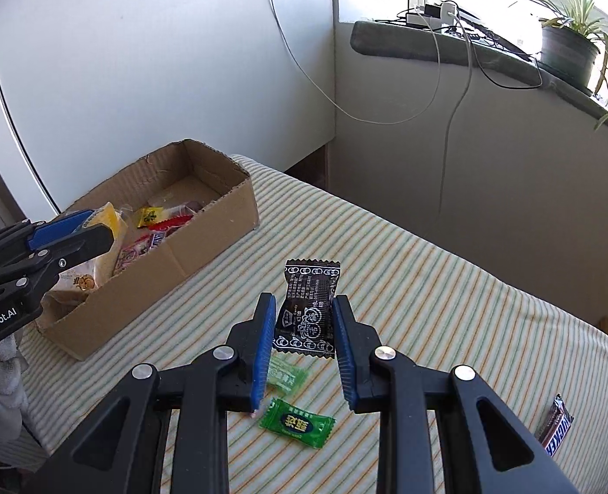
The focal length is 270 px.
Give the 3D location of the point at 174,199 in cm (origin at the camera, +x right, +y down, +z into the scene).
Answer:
(-16.6, -6.0, 31.2)

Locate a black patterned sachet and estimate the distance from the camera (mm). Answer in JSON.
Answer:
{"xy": [309, 312], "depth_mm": 114}

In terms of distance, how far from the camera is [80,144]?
0.219 m

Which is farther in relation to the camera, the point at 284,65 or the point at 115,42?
the point at 284,65

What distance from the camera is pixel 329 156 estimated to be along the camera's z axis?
0.712 meters

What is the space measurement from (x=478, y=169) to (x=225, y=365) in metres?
0.564

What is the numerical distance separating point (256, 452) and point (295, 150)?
0.560 metres

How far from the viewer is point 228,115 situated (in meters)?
0.387

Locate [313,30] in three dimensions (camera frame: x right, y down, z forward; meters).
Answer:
(0.022, -0.435, 0.411)

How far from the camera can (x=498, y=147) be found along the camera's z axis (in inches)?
15.22

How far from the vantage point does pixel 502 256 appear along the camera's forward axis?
1.650 ft

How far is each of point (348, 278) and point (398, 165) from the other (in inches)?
17.49

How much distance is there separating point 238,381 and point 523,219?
1.990ft

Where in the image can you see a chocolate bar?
(556, 428)

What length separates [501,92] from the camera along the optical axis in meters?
0.320

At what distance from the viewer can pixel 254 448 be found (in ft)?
0.471

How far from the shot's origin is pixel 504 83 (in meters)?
0.304

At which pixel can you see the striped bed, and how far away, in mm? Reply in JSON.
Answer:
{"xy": [451, 290], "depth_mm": 216}

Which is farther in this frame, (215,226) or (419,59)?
(419,59)

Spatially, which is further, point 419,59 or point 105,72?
point 419,59
